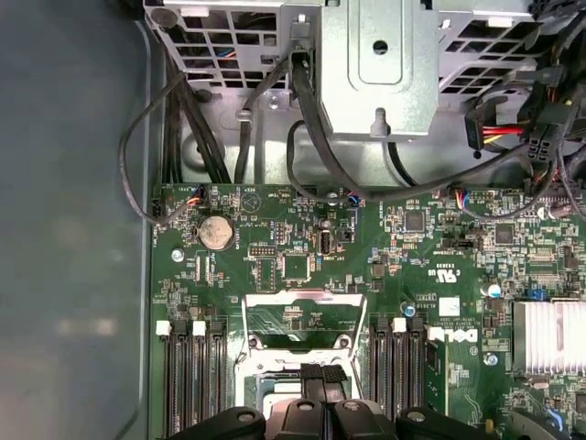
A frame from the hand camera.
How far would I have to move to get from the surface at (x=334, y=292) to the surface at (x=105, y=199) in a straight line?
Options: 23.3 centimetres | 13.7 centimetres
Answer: 13.7 centimetres
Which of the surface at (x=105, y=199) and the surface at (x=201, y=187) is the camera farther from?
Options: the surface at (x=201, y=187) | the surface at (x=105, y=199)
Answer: the surface at (x=201, y=187)
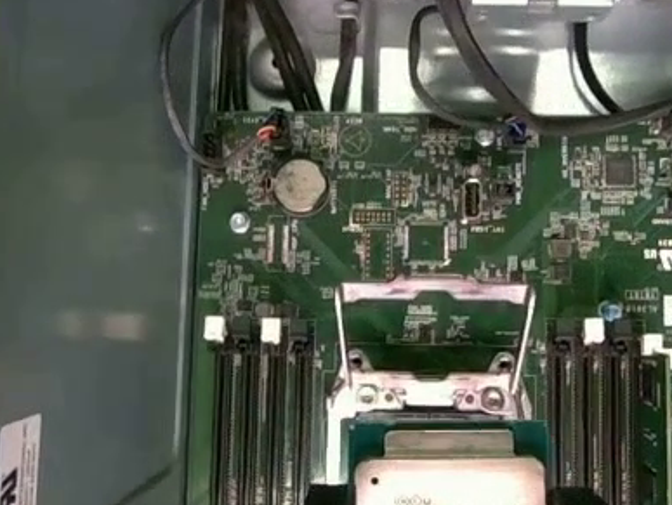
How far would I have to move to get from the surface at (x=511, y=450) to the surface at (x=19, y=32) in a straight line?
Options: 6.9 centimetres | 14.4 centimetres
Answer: 14.4 centimetres
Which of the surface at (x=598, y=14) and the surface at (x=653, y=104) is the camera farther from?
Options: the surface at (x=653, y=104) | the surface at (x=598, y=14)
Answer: the surface at (x=653, y=104)
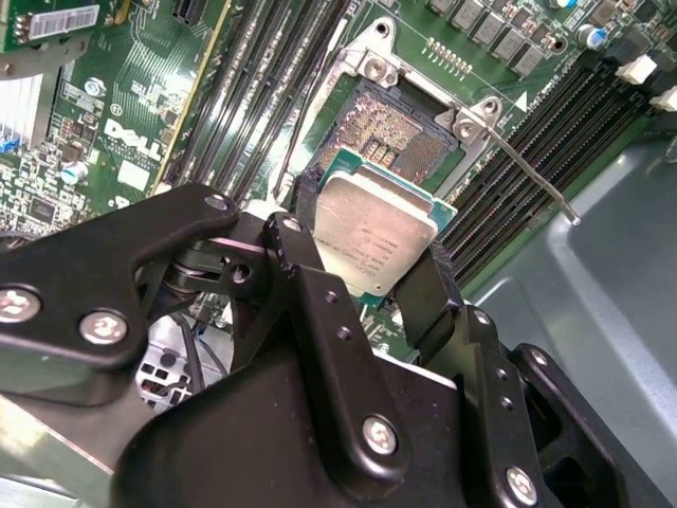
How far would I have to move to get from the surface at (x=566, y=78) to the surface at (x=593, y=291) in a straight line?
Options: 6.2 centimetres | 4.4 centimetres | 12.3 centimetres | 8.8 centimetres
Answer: 8.8 centimetres
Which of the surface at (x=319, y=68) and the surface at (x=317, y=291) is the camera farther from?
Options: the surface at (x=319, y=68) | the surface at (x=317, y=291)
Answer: the surface at (x=319, y=68)
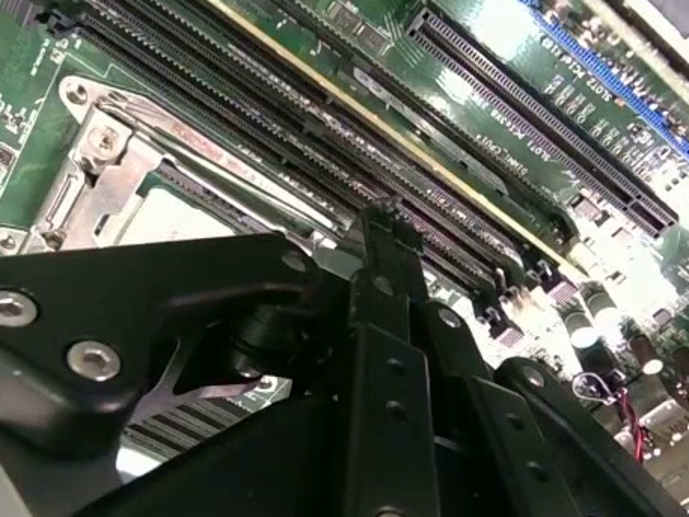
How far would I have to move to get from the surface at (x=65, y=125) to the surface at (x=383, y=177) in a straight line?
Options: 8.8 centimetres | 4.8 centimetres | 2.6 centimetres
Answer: 8.8 centimetres
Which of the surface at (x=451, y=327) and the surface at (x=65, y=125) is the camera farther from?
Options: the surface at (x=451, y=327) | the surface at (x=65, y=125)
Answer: the surface at (x=65, y=125)
